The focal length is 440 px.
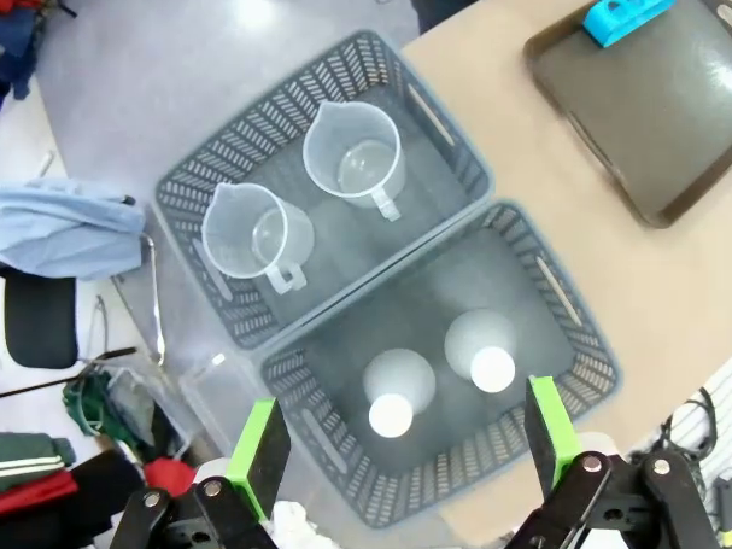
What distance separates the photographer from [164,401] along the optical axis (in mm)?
1456

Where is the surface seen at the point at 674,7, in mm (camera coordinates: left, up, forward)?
(-461, 399, 446)

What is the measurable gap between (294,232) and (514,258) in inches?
9.97

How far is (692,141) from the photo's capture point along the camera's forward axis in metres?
0.45

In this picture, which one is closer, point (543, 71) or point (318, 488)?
point (543, 71)

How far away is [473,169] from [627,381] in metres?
0.33

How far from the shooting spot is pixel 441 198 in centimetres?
50.8

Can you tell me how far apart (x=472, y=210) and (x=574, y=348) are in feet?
0.75

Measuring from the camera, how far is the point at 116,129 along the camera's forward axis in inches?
64.61

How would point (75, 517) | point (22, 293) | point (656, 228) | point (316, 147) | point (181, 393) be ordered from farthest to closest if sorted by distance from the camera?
point (181, 393) > point (22, 293) > point (75, 517) > point (656, 228) > point (316, 147)

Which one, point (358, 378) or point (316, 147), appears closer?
point (316, 147)

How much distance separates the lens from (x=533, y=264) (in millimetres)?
444

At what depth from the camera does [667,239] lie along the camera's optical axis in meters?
0.47

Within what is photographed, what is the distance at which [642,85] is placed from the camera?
0.46 meters

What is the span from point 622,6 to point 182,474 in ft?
5.56

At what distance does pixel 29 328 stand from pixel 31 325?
0.072ft

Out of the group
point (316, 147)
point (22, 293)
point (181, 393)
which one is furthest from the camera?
point (181, 393)

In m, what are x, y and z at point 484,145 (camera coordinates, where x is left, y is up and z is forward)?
(-0.144, 0.157, 0.507)

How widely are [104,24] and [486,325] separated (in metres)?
2.32

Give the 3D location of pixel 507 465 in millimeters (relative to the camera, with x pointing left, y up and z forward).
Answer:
(-133, -180, 373)

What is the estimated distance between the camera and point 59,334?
1.19m

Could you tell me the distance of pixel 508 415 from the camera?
48.2 centimetres
